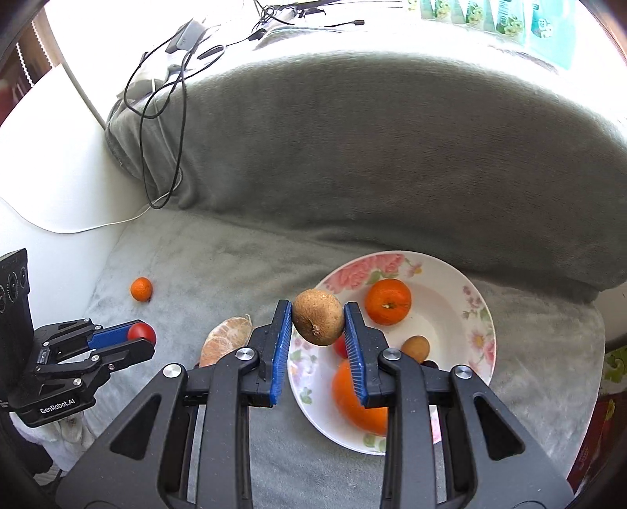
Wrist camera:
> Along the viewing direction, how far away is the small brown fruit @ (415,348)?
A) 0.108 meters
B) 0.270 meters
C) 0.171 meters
C)
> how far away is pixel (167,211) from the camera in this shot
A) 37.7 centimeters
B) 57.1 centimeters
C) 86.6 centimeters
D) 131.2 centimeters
A)
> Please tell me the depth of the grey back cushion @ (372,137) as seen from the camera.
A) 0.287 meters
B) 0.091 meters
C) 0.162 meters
C)
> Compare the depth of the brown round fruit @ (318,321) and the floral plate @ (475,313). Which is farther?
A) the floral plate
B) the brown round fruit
A)
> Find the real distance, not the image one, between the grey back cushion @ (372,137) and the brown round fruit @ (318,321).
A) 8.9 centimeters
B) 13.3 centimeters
B)
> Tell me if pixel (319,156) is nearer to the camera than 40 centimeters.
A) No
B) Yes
B)
